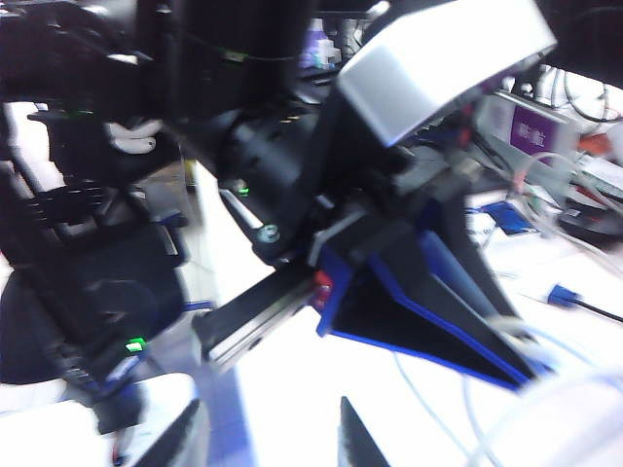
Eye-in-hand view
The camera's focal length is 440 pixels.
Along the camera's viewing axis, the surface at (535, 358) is 16.2 cm out.
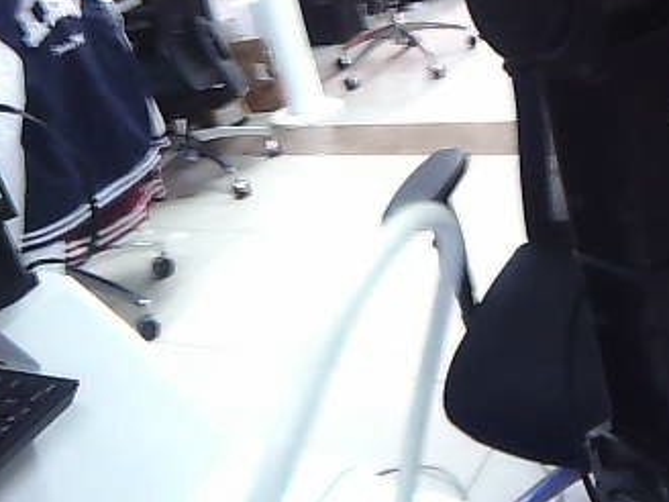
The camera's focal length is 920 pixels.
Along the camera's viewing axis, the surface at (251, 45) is 303.0 cm out.
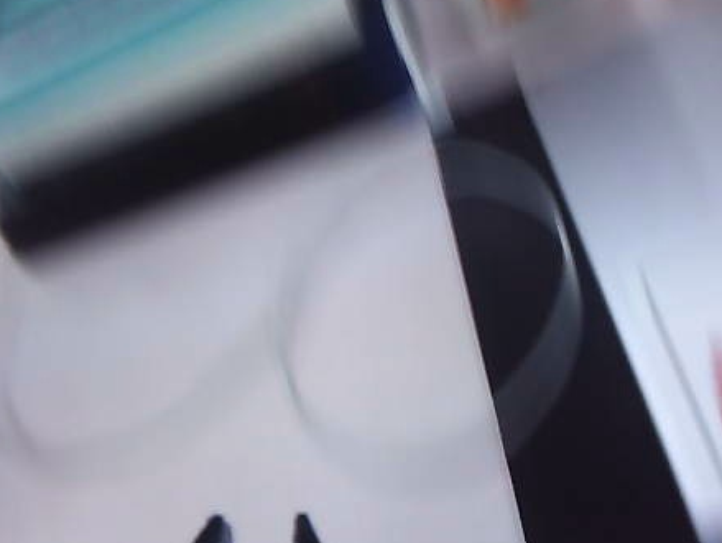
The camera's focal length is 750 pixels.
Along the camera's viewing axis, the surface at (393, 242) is 38.9 cm out.
